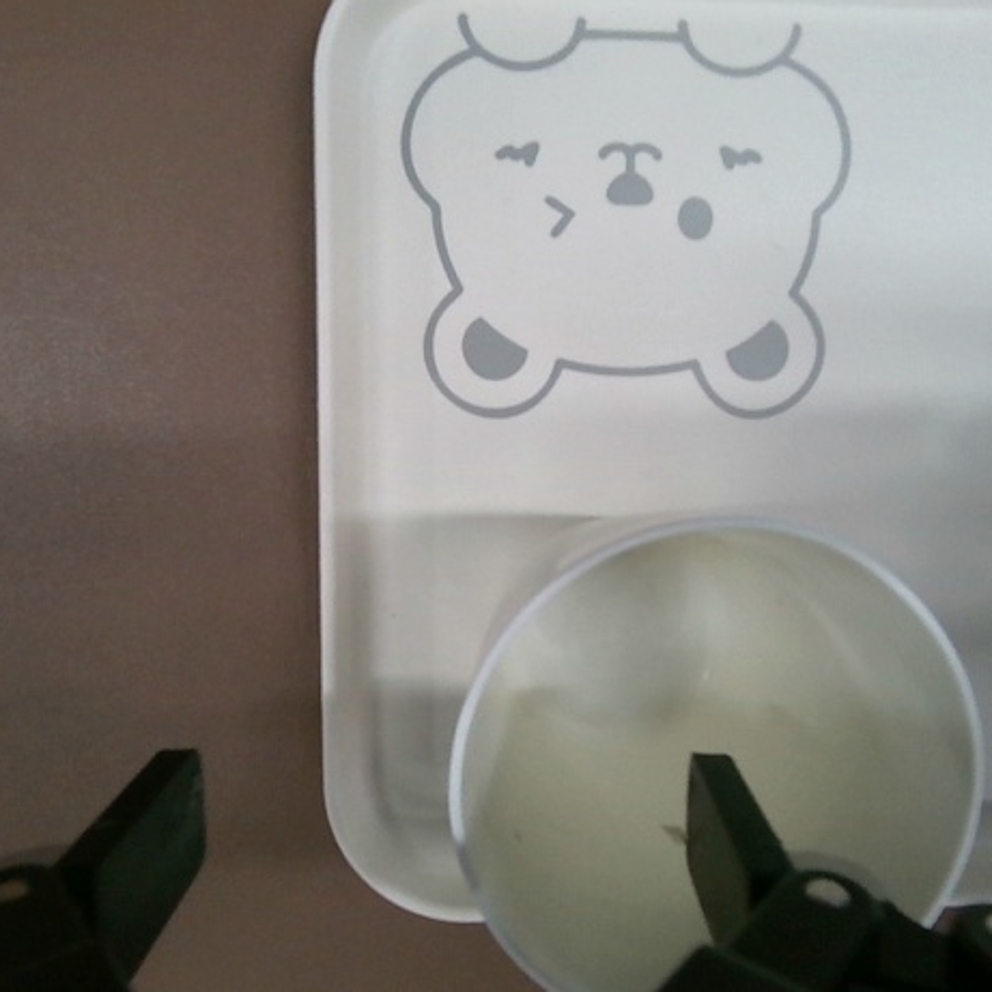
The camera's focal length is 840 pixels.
Splitting the photo down the middle, which half would be wrong to throw away if the part of the tray @ 784,239 is needed, left or right?
Answer: right
Scanning sideways across the image, starting from which edge, right or left, would the tray @ 784,239 turn up later?
Answer: left
